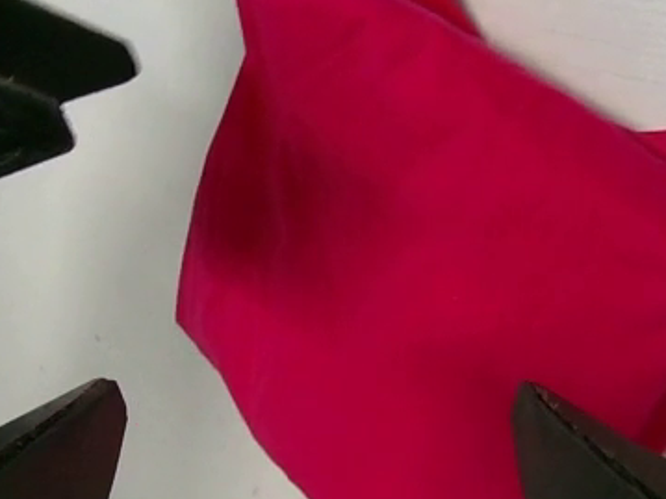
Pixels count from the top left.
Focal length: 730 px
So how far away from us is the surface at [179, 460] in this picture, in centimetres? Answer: 46.7 cm.
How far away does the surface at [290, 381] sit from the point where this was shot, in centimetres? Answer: 32.4 cm.
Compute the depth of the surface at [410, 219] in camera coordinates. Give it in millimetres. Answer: 274 mm.
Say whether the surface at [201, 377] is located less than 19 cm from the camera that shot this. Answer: Nope.
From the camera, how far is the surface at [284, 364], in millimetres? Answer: 326 mm.
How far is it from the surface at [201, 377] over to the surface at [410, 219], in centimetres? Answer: 22.0 cm.
